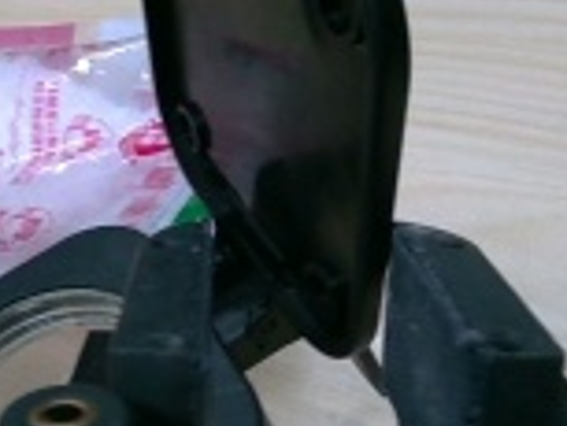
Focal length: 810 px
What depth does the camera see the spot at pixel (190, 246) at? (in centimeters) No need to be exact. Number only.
9
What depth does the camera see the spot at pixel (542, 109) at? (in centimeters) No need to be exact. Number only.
28
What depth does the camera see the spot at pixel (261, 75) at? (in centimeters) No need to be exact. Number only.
10
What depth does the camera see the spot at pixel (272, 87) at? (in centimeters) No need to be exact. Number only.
10
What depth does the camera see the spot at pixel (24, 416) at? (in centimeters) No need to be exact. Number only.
7
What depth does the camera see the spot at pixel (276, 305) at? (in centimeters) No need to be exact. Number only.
13
